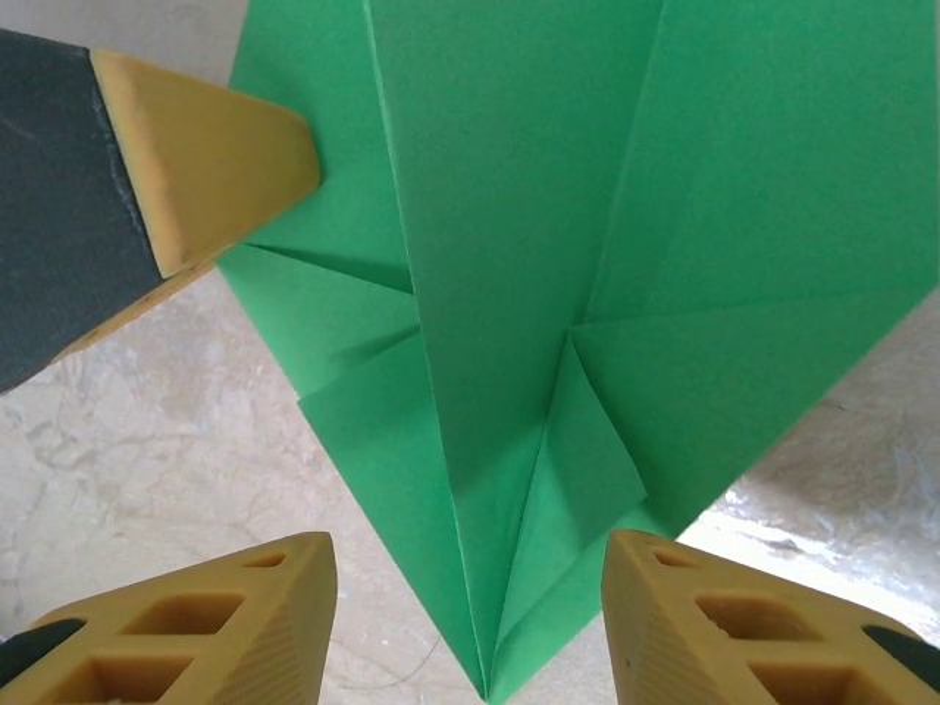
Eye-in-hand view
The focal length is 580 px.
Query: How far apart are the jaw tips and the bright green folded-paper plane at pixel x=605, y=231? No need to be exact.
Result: 6 cm away.
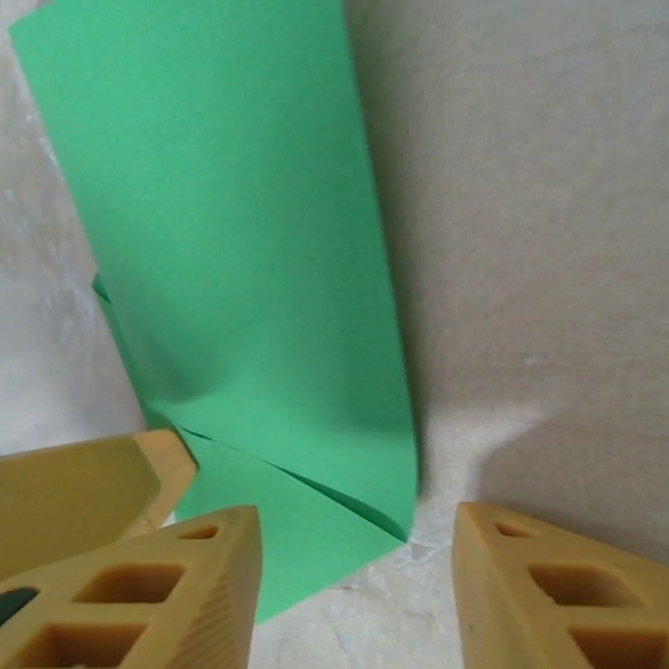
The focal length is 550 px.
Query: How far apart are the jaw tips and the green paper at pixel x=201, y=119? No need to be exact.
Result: 8 cm away.
